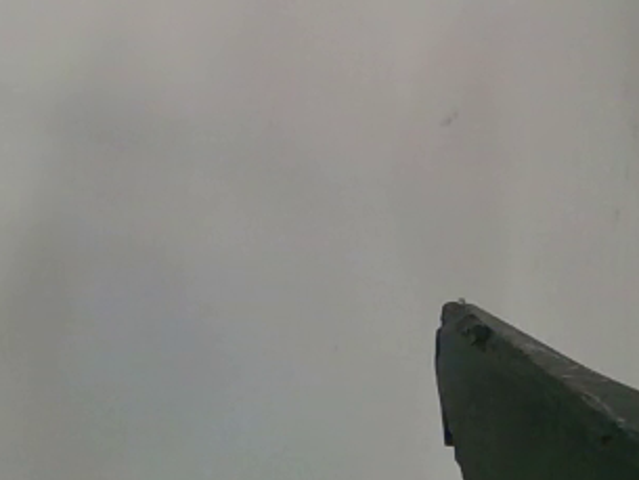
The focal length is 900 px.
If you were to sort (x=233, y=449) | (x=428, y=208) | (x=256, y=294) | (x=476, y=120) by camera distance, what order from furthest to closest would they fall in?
(x=476, y=120) > (x=428, y=208) > (x=256, y=294) > (x=233, y=449)

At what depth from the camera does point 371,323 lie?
27.2 centimetres

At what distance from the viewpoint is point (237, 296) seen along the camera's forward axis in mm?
270

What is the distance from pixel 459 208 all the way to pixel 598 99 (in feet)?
0.24

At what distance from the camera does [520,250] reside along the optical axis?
29.4 centimetres

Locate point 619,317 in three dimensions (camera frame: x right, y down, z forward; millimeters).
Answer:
(88, 23, 285)

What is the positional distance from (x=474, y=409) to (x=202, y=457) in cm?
12.2

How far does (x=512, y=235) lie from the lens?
0.972 feet

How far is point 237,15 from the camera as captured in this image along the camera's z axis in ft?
1.10

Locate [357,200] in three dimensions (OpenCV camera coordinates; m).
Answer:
(0.011, -0.013, 0.296)

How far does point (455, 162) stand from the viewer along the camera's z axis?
0.31 m

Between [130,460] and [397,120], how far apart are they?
14.9 cm

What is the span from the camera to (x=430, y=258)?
28.7 cm

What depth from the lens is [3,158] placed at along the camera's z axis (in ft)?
0.94

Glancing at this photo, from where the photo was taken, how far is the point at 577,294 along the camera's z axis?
0.944 feet

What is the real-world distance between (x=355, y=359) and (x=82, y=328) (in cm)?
7.9

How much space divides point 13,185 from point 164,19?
0.09 metres

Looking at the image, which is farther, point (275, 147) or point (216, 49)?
point (216, 49)

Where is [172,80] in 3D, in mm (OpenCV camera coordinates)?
(-52, -56, 313)

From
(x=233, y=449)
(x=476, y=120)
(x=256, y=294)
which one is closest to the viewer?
(x=233, y=449)

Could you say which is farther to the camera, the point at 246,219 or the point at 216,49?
the point at 216,49

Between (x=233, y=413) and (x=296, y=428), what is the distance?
0.70 inches
